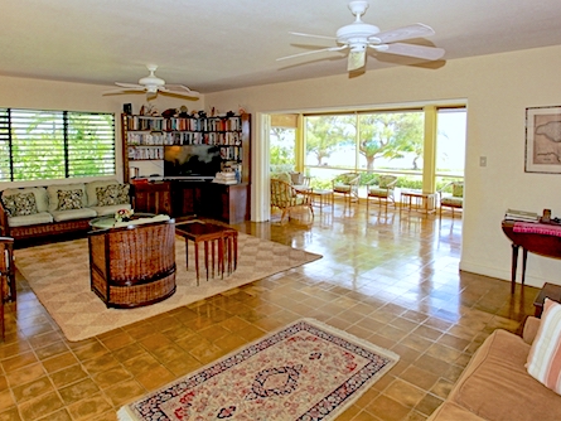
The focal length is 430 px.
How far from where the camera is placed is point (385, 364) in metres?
2.95

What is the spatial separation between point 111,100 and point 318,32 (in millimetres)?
5072

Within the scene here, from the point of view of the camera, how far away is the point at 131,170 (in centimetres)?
811

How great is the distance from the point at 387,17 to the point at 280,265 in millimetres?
3035

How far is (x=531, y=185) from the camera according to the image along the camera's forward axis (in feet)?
15.0

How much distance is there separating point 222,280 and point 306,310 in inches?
47.0

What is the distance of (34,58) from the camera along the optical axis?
5063 mm

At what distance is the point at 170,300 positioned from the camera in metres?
4.11

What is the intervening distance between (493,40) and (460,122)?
5.31 m

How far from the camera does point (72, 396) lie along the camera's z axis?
2.60 metres

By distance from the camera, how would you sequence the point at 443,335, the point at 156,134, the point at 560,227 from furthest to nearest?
the point at 156,134, the point at 560,227, the point at 443,335

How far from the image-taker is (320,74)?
630 cm

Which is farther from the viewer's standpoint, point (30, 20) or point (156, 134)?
point (156, 134)

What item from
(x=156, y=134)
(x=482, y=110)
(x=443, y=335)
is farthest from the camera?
(x=156, y=134)

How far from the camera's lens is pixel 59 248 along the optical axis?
5.92m

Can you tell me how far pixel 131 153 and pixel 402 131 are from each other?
6.10m

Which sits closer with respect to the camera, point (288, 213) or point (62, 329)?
point (62, 329)

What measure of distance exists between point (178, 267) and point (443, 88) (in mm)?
3841

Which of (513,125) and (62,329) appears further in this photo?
(513,125)

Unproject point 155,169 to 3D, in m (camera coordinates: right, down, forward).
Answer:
(-2.50, -0.82, 8.53)

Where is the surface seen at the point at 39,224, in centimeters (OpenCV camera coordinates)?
(-341, 20, 604)

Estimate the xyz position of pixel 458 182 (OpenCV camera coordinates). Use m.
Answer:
(3.63, -0.58, 8.69)

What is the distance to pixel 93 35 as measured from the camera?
157 inches
